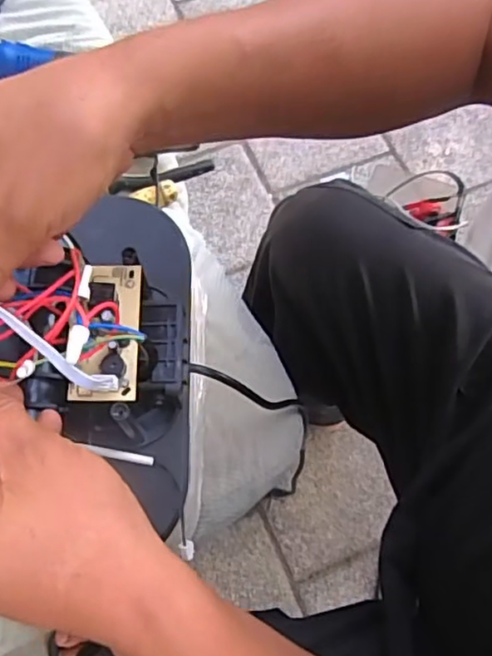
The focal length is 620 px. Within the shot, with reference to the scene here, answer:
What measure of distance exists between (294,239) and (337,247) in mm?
39

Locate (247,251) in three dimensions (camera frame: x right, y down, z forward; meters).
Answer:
(0.000, -0.132, 1.112)

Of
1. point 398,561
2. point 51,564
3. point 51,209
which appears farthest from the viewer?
point 398,561

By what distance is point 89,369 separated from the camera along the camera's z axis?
1.150ft

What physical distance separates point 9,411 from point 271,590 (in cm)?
72.6

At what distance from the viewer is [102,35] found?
0.773 m

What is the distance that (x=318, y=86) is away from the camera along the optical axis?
34.7 cm

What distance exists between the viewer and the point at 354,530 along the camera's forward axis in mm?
934

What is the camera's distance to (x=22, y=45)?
0.714 m

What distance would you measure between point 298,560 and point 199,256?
52.9 cm

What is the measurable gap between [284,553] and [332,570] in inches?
2.90

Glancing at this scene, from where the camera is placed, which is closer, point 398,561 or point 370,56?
point 370,56

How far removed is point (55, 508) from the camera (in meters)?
0.247

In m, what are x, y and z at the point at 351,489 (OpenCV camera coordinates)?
(0.160, 0.250, 0.957)

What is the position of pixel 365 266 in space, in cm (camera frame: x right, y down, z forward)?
(10.0, -5.1, 54.1)

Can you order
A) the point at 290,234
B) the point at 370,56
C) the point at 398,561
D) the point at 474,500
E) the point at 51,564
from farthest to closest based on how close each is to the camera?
the point at 290,234, the point at 398,561, the point at 474,500, the point at 370,56, the point at 51,564

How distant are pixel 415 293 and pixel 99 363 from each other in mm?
295

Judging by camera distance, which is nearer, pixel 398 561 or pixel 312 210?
pixel 398 561

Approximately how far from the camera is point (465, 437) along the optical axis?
0.499m

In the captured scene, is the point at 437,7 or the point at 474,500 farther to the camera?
the point at 474,500

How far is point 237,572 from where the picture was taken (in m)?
0.908

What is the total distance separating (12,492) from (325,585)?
0.757 m

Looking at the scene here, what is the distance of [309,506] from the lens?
3.096ft
